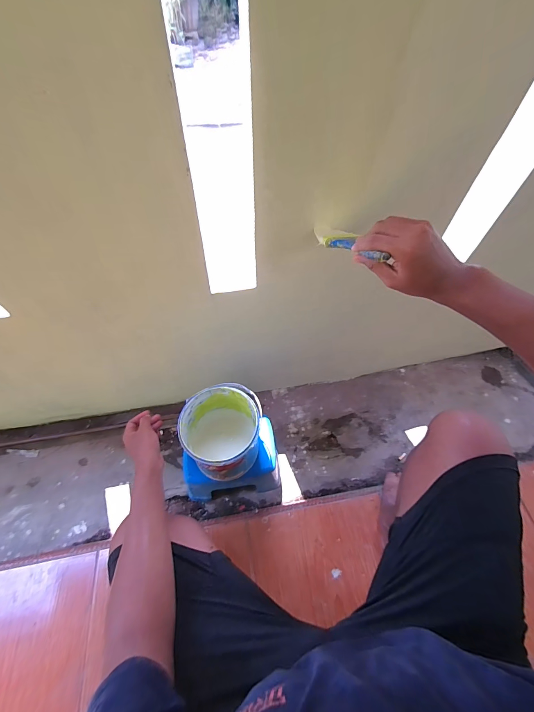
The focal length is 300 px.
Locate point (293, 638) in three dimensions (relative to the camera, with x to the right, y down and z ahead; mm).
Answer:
(41, 431, 451)

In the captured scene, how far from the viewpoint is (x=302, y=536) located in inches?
31.45

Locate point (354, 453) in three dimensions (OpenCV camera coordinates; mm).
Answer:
(285, 319, 967)

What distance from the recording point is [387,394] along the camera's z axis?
1.060 meters

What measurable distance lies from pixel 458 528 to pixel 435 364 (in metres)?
0.829

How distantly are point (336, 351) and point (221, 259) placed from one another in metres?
0.632

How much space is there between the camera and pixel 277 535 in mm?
795

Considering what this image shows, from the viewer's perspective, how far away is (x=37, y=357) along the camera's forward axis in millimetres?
683

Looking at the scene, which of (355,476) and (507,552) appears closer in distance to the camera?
(507,552)

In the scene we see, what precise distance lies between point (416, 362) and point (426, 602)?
0.805 meters

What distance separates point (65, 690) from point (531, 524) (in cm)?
120.1

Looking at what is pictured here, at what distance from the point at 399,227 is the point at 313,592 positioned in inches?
32.29

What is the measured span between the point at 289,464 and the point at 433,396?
56.5 cm

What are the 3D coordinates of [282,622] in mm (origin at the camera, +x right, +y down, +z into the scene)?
(24, 417, 462)

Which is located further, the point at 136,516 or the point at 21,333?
the point at 21,333

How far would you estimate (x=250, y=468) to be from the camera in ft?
2.589

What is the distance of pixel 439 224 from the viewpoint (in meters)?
0.566

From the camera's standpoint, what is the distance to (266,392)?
1.056 metres

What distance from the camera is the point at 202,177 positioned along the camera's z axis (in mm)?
453

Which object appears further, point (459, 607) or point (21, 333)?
point (21, 333)

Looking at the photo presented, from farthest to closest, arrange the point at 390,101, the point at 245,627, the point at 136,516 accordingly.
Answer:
the point at 136,516 → the point at 245,627 → the point at 390,101

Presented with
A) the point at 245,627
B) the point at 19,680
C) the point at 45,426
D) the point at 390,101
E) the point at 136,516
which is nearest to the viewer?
the point at 390,101

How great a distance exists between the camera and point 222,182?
46.9 cm
